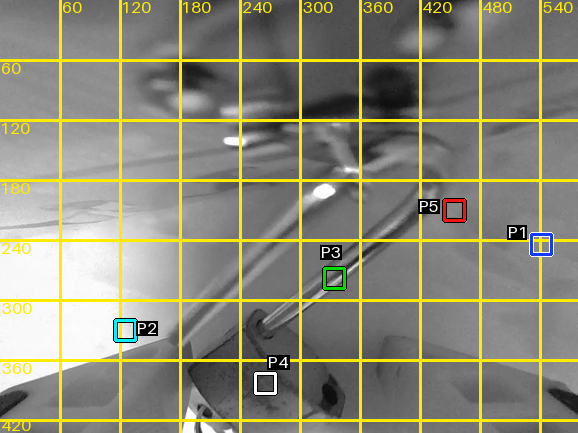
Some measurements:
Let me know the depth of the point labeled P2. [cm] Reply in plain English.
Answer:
The point labeled P2 is at a depth of 10.5 cm.
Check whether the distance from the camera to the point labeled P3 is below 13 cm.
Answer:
yes
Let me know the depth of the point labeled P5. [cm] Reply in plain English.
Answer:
Along the camera's viewing axis, the point labeled P5 is 9.2 cm out.
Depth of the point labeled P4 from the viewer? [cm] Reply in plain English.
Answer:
From the lens, the point labeled P4 is about 7.9 cm away.
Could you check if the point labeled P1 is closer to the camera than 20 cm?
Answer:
yes
